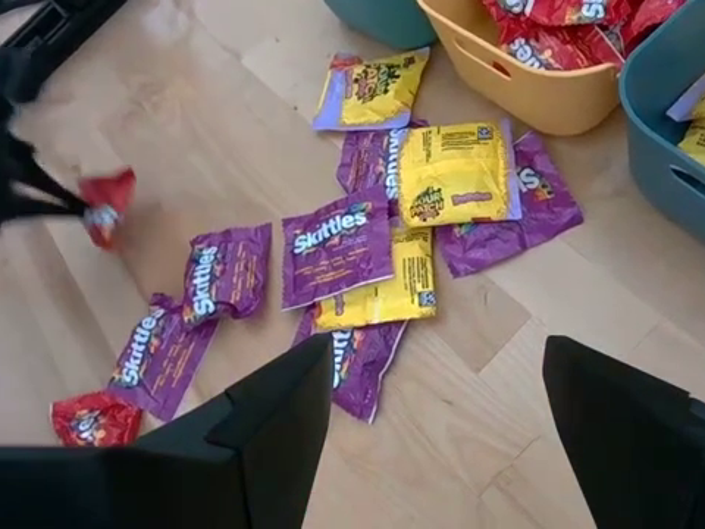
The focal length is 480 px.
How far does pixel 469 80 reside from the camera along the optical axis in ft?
1.06

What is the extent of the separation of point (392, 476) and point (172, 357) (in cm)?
18.1

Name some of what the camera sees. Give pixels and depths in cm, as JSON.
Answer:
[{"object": "loose packets", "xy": [364, 252], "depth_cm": 30.9}]

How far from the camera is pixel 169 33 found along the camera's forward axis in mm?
505

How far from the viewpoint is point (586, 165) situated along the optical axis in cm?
28.9

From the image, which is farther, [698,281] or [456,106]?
[456,106]

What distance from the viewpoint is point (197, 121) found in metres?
0.44

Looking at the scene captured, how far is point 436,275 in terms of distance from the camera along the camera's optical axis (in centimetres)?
30.4

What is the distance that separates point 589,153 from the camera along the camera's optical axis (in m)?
0.29

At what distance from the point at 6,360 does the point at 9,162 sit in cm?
18.0

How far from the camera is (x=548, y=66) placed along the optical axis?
0.30m

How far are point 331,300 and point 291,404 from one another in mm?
238

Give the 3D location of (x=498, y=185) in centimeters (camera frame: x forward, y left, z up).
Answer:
(29.0, -9.1, 4.9)

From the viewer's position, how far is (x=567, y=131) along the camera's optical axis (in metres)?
0.29

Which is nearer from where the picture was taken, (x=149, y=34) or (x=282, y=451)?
(x=282, y=451)

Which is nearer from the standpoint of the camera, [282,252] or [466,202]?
[466,202]

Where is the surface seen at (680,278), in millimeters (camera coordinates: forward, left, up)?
(248, -182, -8)

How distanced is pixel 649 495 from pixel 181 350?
0.33 metres
